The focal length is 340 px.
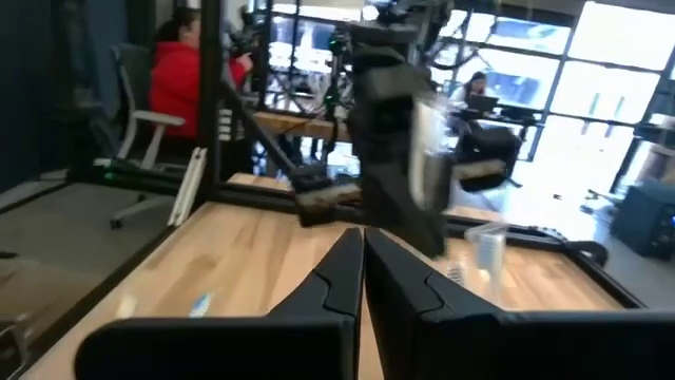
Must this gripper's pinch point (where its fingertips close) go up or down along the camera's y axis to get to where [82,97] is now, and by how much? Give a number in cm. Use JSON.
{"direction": "up", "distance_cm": 18.3}

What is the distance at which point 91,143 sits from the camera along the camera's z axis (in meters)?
0.653

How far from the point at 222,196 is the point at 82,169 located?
282mm

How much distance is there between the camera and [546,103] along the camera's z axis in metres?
4.274

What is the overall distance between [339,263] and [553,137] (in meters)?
5.161

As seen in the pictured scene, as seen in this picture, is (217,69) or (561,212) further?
(561,212)

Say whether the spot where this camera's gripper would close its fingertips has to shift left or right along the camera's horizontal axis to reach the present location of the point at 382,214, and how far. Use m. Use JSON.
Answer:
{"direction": "right", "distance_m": 0.022}

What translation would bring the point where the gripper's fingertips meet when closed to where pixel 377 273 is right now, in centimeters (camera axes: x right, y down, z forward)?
(0.0, 0.3, -2.3)

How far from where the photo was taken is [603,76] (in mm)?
4076

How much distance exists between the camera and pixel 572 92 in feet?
13.772

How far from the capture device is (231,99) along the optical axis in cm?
60.9

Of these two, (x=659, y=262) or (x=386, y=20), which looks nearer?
(x=386, y=20)

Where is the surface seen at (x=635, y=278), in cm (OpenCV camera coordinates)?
(206.9, 62.9, 234.2)

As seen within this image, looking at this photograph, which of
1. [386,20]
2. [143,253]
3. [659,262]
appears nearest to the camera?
[386,20]

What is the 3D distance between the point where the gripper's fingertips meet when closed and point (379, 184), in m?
0.136

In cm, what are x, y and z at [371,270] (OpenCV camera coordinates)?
(1.0, 2.2, 9.1)

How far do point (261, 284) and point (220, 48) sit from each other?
1.294 ft

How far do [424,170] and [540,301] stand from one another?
41.8 centimetres

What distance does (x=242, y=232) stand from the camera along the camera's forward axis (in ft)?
1.901

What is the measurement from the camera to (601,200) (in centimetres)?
359.8

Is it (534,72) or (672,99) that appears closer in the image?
(672,99)

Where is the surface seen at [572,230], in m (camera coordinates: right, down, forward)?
(2.060, 0.380, 2.961)

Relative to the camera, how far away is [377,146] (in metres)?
0.253

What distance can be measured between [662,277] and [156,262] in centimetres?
325.8

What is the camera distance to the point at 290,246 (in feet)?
1.843

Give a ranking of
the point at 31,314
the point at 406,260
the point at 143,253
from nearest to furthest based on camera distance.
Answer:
the point at 406,260 → the point at 31,314 → the point at 143,253
